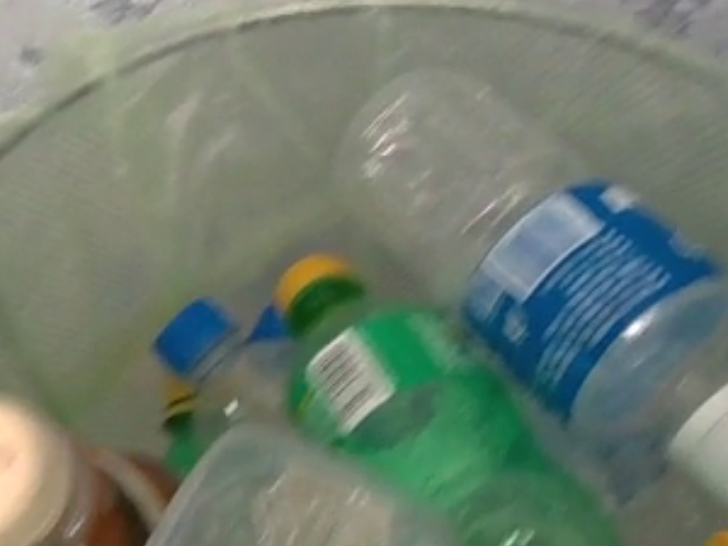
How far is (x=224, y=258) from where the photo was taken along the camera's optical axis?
38.5 cm

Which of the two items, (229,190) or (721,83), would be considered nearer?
(721,83)

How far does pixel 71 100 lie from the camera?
308 millimetres

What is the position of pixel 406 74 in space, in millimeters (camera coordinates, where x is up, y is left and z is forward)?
(73, -15, 353)

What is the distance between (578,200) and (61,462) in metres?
0.167

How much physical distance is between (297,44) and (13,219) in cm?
12.1

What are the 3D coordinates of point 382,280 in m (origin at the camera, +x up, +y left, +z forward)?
(-0.003, -0.007, 0.420)

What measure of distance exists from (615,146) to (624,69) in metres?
0.027

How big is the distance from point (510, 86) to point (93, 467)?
0.201m

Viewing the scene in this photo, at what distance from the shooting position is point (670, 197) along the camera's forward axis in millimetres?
321

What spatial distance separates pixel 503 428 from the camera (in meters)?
0.273

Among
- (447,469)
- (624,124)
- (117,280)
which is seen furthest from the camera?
(117,280)

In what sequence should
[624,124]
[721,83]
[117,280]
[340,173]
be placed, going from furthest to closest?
[340,173]
[117,280]
[624,124]
[721,83]

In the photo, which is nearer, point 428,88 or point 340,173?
point 428,88

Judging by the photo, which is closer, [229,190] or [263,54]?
[263,54]

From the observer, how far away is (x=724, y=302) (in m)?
0.281

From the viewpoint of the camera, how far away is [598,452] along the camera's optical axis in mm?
291

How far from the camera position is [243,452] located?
206mm

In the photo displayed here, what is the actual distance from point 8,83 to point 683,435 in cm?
36.5

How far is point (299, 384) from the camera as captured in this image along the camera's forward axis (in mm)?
302

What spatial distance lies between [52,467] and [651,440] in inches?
6.78

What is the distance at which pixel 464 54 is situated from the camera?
0.345 m

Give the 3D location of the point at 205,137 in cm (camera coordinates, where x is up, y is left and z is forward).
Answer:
(5.1, 5.9, 34.8)
